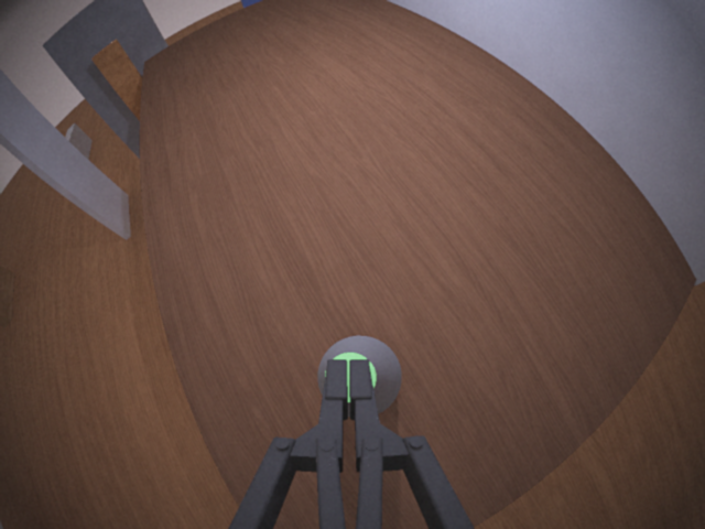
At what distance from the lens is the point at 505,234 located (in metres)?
0.402

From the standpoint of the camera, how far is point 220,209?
18.70 inches

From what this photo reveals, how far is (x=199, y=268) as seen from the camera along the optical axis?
438 millimetres

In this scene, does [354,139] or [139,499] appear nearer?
[354,139]

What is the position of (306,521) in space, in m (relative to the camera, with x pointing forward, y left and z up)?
(0.287, 0.060, -0.338)

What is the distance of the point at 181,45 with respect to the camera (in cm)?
83.6

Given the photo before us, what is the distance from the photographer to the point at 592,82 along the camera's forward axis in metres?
0.381

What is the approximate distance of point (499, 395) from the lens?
1.065 feet

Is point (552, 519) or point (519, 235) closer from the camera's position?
point (519, 235)

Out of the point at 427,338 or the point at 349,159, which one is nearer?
the point at 427,338

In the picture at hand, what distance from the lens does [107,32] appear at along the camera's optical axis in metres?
0.708

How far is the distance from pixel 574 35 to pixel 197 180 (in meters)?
0.807

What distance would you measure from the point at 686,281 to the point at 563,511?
101.1 cm

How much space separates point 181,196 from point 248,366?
352 millimetres

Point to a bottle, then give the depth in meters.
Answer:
(379, 360), 0.202 meters

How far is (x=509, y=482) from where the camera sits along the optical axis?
10.94 inches

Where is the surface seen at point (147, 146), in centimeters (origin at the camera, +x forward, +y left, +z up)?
(58.9, 51.9, 29.9)

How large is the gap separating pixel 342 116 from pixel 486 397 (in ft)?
1.733
